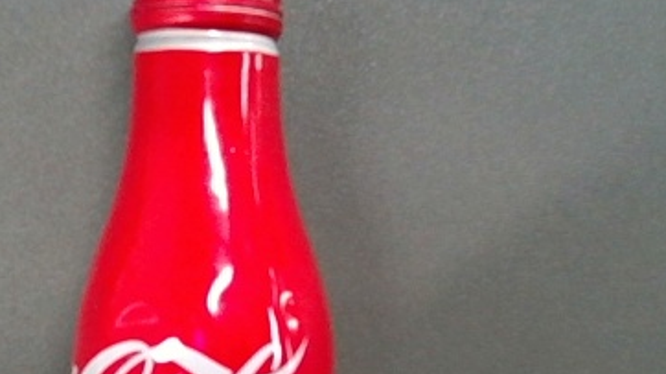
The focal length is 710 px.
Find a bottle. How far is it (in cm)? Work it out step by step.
Location: (203, 347)
Opposite edges: (80, 319), (328, 319)
Apparent span = 328 - 80 = 248 px
True span ≈ 4.5 cm
Depth = focal length × true span / apparent span = 710 × 4.5 / 248 = 12.9 cm
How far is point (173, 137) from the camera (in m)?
0.123
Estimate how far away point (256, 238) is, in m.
0.122
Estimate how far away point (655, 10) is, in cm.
16.2
